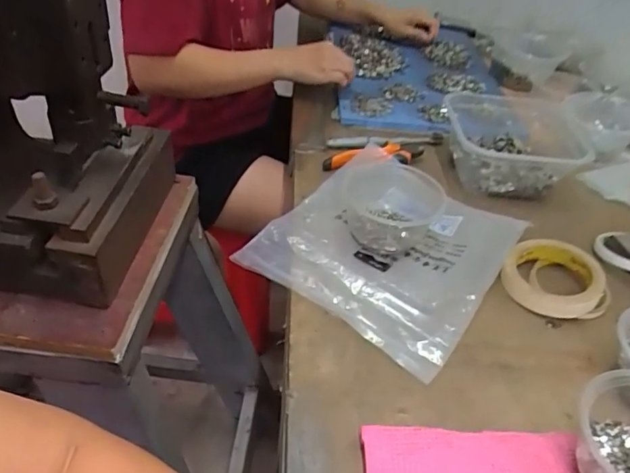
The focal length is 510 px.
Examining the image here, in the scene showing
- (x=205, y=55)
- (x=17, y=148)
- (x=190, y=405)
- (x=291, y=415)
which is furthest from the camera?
(x=190, y=405)

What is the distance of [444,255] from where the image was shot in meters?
0.567

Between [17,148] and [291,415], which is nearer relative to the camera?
[291,415]

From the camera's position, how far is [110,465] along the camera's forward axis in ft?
1.020

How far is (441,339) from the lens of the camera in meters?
0.474

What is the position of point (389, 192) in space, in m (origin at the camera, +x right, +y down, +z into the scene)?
(0.092, -0.055, 0.625)

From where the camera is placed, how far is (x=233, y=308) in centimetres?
85.6

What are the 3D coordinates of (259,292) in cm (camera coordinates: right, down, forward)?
(-13.0, 13.0, 117.9)

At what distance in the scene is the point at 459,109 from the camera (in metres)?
0.751

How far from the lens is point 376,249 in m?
0.555

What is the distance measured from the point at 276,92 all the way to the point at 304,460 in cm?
86.9

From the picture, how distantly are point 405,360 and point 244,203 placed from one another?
0.553 metres

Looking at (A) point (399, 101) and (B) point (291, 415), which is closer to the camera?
(B) point (291, 415)

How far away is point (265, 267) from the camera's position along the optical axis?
0.518 metres

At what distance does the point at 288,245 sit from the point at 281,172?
0.325 meters

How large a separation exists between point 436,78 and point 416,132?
0.638ft

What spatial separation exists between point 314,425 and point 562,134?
0.593m

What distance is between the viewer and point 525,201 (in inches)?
26.36

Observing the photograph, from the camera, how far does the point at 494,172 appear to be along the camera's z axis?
666 millimetres

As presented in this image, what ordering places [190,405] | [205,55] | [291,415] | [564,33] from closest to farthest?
[291,415] < [205,55] < [564,33] < [190,405]

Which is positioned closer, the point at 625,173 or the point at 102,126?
the point at 102,126

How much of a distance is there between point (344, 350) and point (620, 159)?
23.30 inches

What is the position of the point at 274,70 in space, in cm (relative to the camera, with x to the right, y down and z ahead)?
(-6.1, -25.1, 76.6)
